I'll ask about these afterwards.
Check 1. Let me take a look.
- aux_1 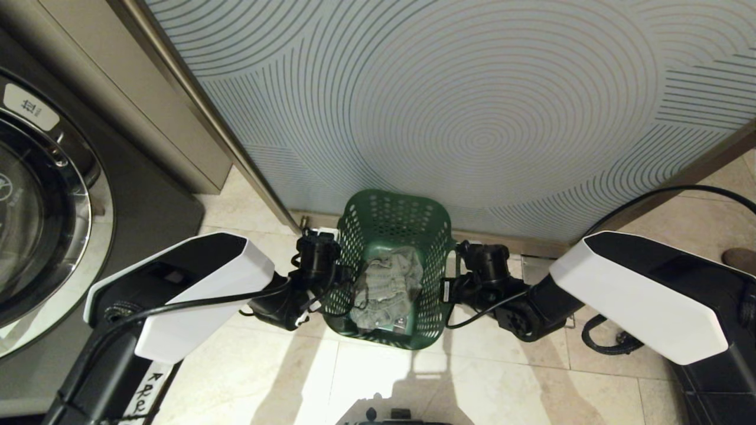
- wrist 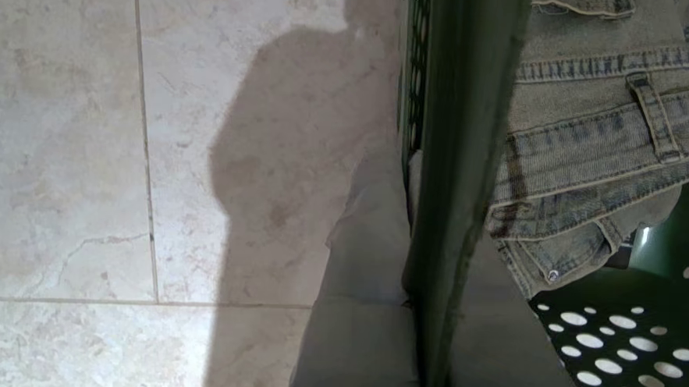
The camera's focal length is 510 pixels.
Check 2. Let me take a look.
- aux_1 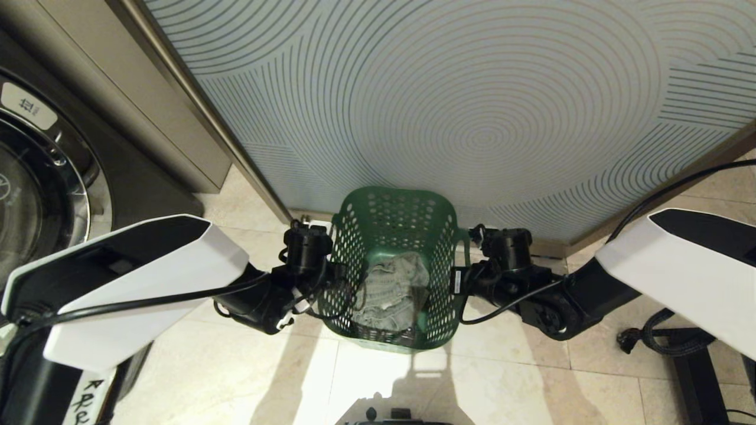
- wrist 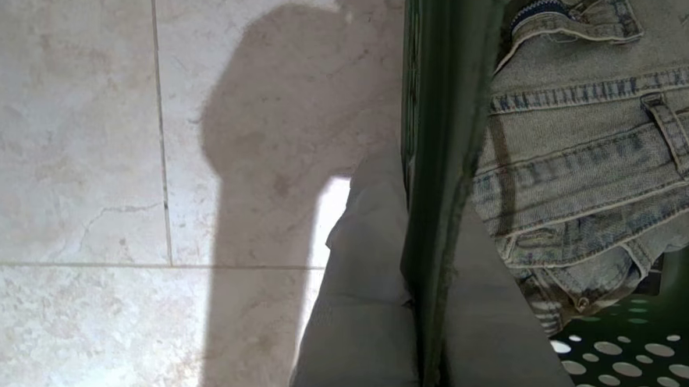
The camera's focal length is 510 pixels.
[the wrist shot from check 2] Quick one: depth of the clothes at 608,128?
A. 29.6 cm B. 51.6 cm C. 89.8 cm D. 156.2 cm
A.

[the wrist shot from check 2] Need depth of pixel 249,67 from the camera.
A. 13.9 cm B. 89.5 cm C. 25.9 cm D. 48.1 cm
D.

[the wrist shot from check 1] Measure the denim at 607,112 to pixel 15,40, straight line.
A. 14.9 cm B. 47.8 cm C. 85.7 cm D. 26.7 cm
B.

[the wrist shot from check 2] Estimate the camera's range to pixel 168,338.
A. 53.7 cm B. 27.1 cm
A.

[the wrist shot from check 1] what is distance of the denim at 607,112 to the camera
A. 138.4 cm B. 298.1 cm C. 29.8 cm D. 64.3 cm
C.

